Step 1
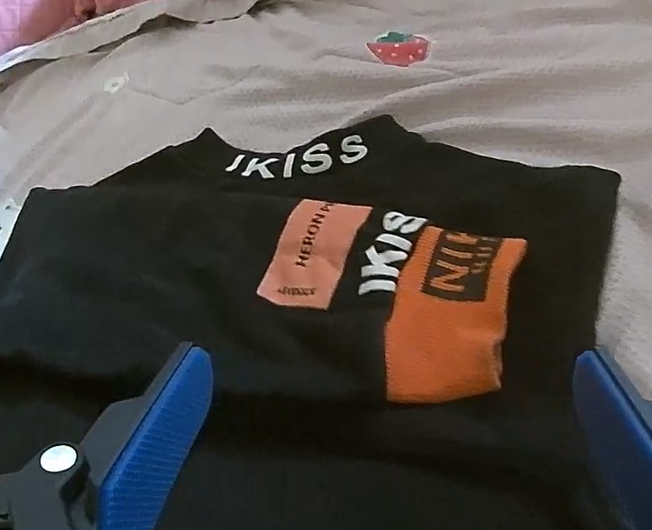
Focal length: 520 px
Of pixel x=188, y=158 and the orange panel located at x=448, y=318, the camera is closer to the orange panel located at x=448, y=318.
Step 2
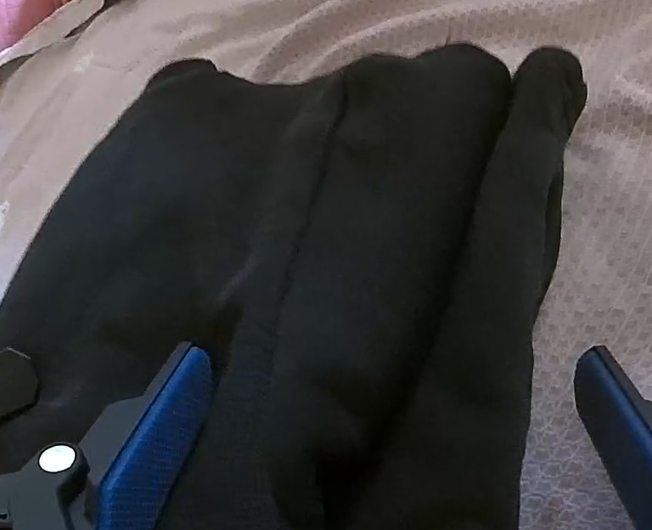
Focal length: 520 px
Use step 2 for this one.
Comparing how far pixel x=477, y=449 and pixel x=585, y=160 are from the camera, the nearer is pixel x=477, y=449.
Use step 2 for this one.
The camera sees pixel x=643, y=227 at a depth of 13.8 cm.
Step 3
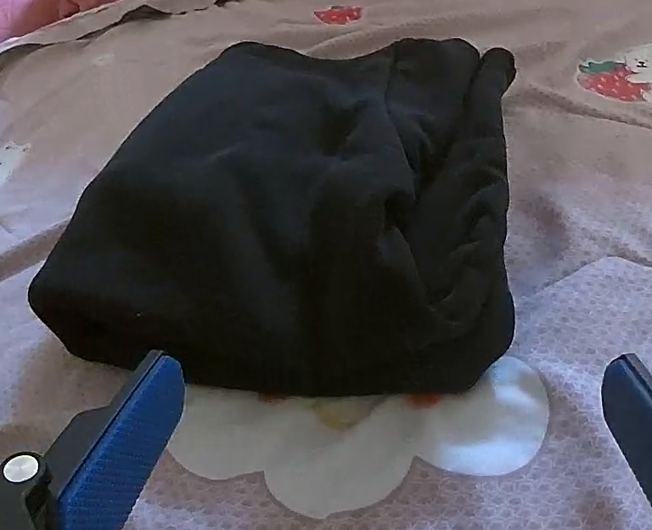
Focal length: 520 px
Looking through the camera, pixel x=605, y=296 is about 18.9 cm away.
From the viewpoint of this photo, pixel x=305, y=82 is 26.6 cm away.
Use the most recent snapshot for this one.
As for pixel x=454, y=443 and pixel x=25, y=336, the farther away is pixel x=25, y=336.
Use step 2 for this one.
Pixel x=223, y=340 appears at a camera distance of 12.3 cm.
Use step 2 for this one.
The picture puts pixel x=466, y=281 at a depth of 10.6 cm.
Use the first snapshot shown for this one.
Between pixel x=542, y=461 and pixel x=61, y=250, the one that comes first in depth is pixel x=542, y=461.
